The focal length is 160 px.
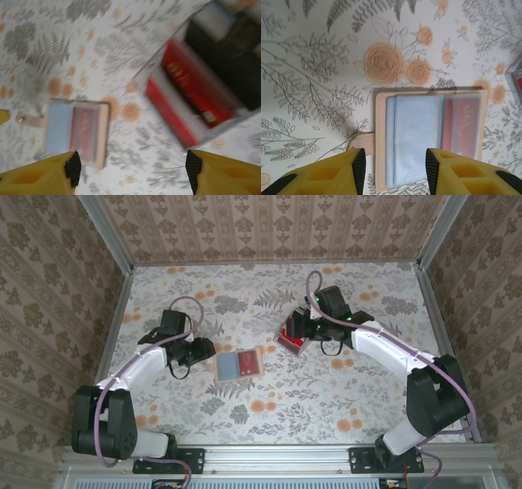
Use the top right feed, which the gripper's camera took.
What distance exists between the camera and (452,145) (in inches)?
7.60

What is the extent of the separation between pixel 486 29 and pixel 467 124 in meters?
0.128

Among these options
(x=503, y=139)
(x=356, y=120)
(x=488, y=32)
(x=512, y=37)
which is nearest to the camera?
(x=356, y=120)

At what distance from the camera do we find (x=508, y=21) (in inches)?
8.86

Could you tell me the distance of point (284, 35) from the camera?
0.119 metres

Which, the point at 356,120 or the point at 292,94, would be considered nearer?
the point at 292,94

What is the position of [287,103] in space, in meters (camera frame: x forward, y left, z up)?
(0.125, 0.083, -0.005)

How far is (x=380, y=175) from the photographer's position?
168 millimetres

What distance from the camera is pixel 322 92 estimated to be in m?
0.134

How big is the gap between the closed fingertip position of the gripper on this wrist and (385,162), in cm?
8.4

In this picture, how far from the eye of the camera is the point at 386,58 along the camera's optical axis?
0.155 metres

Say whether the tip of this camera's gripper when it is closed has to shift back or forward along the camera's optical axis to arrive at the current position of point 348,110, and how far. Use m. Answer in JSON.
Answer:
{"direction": "forward", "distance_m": 0.052}

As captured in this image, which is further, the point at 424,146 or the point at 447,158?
the point at 424,146

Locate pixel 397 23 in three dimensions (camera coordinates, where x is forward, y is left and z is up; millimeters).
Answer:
(155, -4, 73)

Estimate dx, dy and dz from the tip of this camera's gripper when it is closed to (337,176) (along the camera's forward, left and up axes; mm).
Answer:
(-30, 24, 2)

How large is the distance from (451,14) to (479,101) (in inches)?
4.41

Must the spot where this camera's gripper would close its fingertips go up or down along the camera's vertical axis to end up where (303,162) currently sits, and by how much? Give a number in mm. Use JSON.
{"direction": "down", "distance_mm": 22}

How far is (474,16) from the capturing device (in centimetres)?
19.6

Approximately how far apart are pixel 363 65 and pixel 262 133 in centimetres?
9.6

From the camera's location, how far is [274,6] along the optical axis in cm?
11.4

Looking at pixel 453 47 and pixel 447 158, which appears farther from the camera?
pixel 453 47

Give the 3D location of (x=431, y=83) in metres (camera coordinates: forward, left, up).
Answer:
(0.181, -0.044, 0.016)

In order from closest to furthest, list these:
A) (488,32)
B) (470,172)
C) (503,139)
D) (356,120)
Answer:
(470,172), (356,120), (488,32), (503,139)

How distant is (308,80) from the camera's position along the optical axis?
129 mm

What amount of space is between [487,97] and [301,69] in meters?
0.233

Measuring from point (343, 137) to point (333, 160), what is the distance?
0.074 meters

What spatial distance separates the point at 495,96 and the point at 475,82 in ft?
0.170
